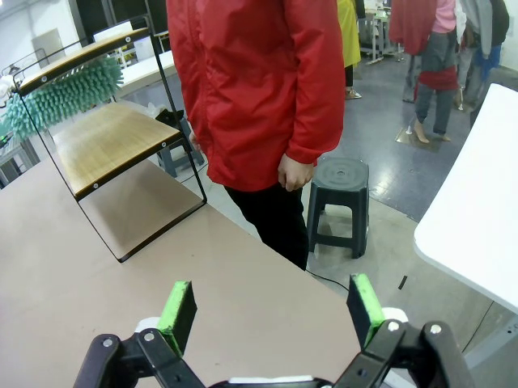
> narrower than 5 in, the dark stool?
no
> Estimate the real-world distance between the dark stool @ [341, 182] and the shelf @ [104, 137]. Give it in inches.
39.9 in
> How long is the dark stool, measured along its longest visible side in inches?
17.4 in
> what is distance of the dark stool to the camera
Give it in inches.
50.1 in
